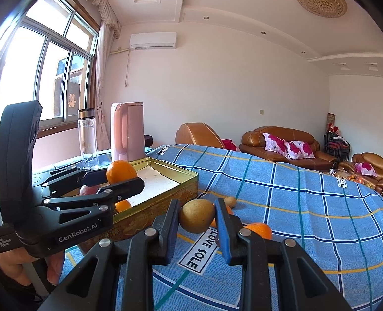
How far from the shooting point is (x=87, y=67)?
1.63 metres

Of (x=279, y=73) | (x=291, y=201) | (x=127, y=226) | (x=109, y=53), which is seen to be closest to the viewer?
(x=127, y=226)

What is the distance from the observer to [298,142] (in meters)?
2.38

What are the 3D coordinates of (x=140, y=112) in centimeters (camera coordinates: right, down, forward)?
(-18.5, -15.7, 51.1)

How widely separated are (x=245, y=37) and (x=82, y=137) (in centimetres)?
328.3

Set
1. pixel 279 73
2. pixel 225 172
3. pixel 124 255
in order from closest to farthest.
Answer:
1. pixel 124 255
2. pixel 225 172
3. pixel 279 73

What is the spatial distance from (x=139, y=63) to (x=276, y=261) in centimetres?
285.6

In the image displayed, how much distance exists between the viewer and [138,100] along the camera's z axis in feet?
7.80

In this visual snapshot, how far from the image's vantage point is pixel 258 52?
234.6cm

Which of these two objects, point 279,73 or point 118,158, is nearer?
point 118,158

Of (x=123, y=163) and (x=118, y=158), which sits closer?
(x=123, y=163)

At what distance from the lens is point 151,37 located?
1.93 metres

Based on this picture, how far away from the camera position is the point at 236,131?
8.950 ft

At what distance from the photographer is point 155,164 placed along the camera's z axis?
1.448 ft

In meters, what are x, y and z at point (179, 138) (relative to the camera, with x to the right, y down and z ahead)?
(-0.156, -0.222, 1.943)

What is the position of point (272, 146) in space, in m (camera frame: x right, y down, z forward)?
(1.281, -0.151, 2.178)

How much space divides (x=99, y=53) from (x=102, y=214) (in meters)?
2.54

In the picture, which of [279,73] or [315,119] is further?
[315,119]

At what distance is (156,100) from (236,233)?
261.5 centimetres

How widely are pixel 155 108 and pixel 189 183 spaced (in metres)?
2.39

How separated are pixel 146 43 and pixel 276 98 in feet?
8.81

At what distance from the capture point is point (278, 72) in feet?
8.19

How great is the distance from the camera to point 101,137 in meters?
2.11
